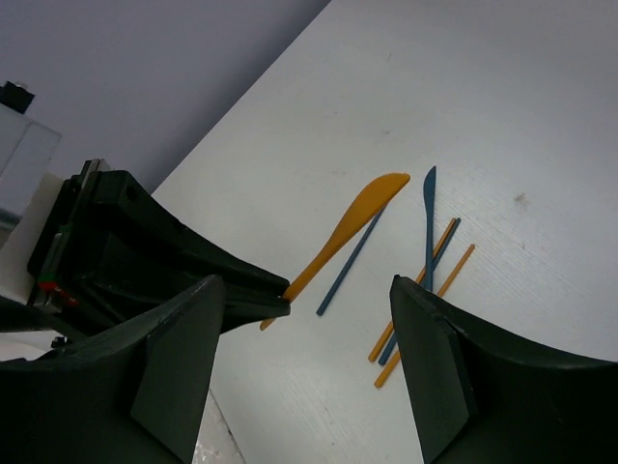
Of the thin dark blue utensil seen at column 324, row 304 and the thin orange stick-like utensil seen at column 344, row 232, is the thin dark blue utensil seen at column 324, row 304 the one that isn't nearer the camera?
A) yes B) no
A
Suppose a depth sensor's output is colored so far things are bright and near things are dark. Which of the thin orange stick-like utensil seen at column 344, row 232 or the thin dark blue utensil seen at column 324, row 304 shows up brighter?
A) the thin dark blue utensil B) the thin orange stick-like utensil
A
